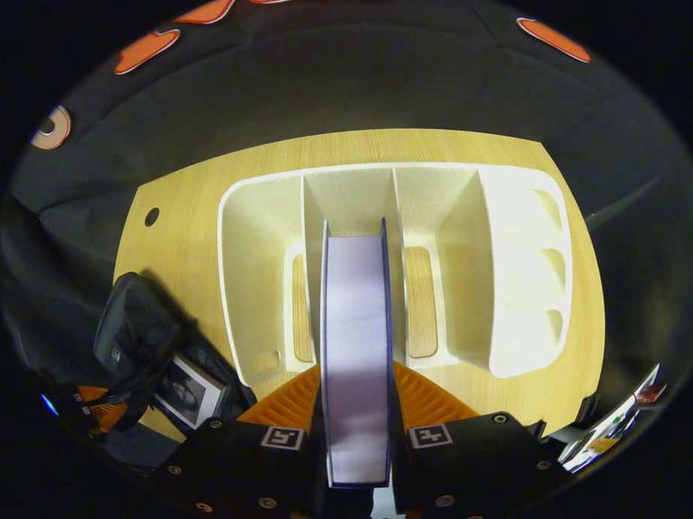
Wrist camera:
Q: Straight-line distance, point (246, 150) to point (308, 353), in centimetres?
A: 48.7 cm.
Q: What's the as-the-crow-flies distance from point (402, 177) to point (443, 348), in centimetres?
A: 26.1 cm.
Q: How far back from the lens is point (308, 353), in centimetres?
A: 32.3 cm.
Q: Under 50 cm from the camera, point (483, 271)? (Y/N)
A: Y.
